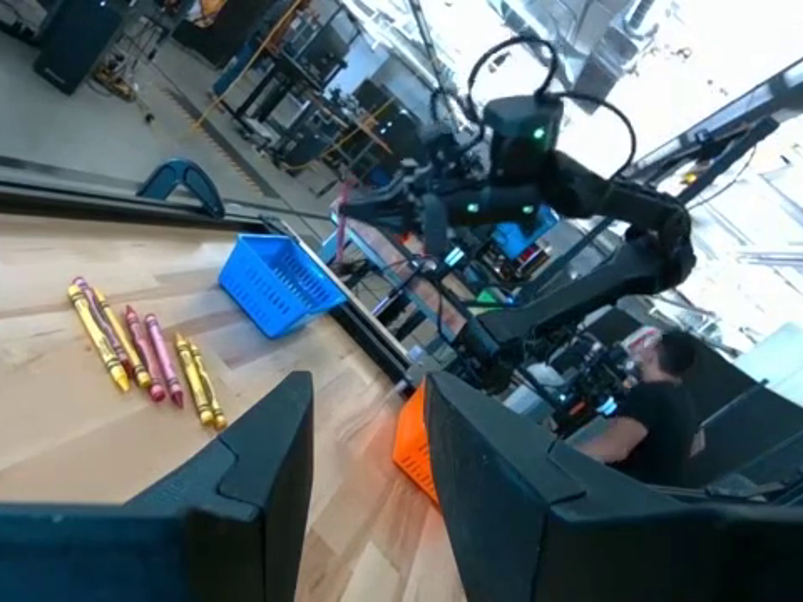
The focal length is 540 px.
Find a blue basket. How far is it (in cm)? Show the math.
Position in the image: (273, 278)
Edge pixels: (237, 240), (309, 319)
Span in pixels = sqrt((309 - 237)^2 + (319 - 240)^2) = 107 px
Actual span: about 10.9 cm
Depth = focal length * actual span / span in pixels = 540 * 10.9 / 107 = 55.0 cm
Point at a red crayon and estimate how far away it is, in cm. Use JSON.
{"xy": [139, 335], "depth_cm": 39.7}
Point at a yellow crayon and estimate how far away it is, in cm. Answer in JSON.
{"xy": [76, 293], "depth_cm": 38.0}
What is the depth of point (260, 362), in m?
0.518
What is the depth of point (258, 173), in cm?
432.4
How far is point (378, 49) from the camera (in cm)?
419.5
